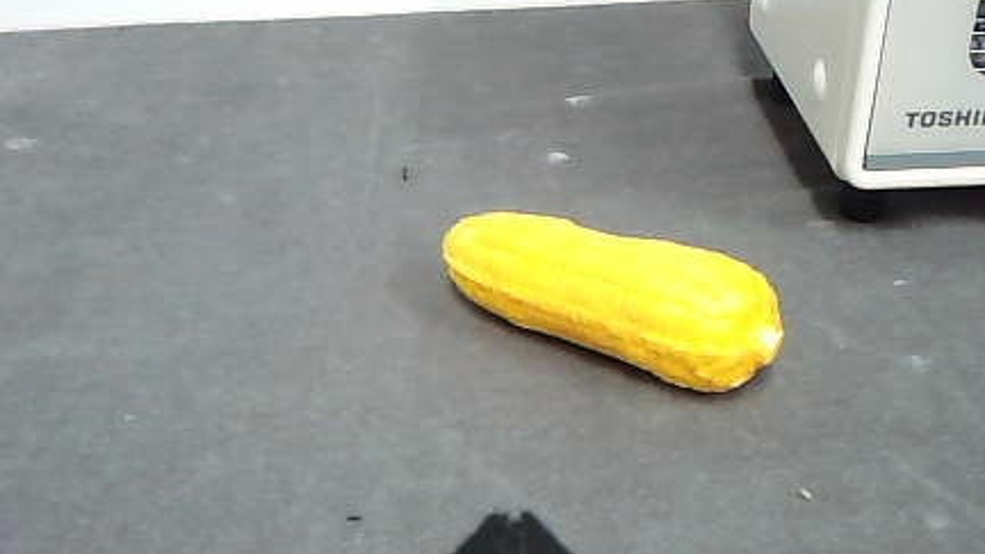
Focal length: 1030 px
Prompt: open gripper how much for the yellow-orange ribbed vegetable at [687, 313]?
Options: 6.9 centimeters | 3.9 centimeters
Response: 3.9 centimeters

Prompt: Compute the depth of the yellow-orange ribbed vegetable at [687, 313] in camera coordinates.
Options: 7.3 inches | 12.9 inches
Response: 12.9 inches

